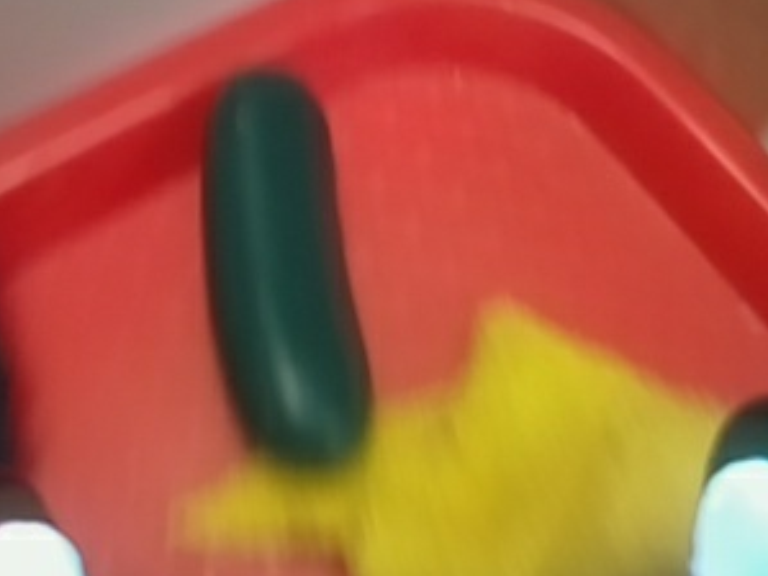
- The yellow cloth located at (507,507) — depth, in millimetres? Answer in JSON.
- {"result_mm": 116}
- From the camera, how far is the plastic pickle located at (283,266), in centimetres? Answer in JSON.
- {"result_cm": 13.6}
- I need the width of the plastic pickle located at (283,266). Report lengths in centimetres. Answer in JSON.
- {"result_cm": 2.3}
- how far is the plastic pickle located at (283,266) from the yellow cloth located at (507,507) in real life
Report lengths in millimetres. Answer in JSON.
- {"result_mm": 51}
